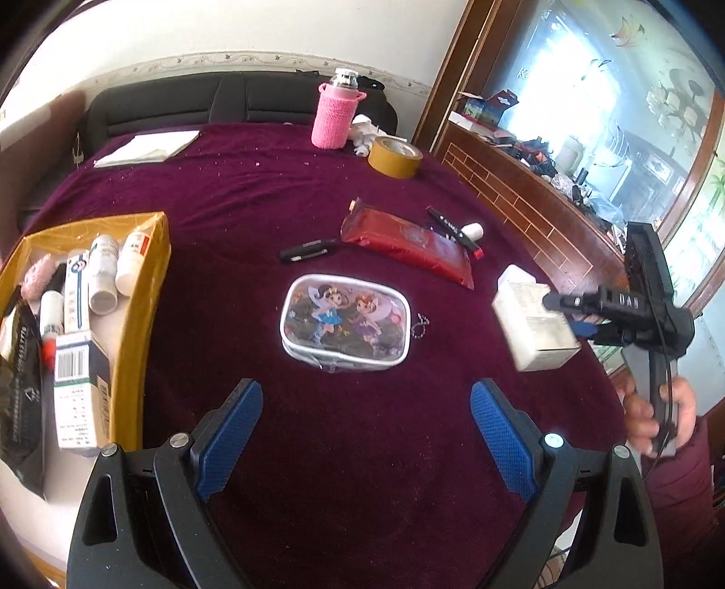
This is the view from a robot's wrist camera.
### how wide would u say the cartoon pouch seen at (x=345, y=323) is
9.8 cm

